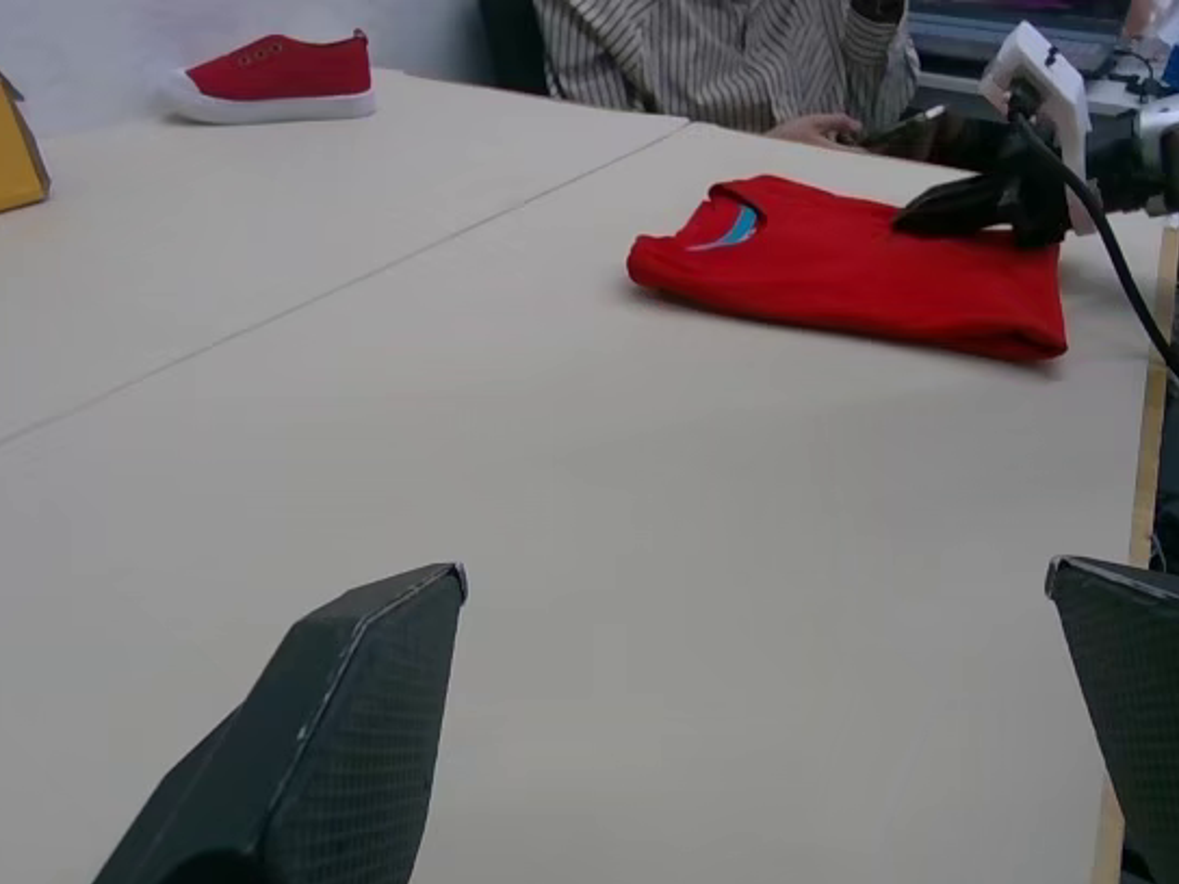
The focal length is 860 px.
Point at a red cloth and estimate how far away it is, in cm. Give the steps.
Pixel: (776, 250)
Opposite edges: (679, 233), (1058, 296)
Apparent size = √((1058 - 679)² + (296 - 233)²) = 384 px
Real size ≈ 20.9 cm
Depth = focal length × real size / apparent size = 860 × 20.9 / 384 = 46.8 cm
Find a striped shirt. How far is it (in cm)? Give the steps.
Pixel: (733, 63)
Opposite edges: (547, 66), (917, 66)
Apparent size = 917 - 547 = 370 px
Real size ≈ 46.9 cm
Depth = focal length × real size / apparent size = 860 × 46.9 / 370 = 109.0 cm
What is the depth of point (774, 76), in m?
1.018
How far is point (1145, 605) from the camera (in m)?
0.082
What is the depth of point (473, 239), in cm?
51.3
